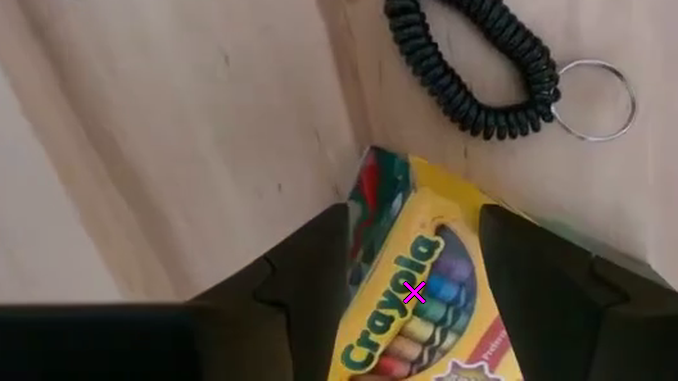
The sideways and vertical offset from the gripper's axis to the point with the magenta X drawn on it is 0.1 centimeters left and 1.9 centimeters down.
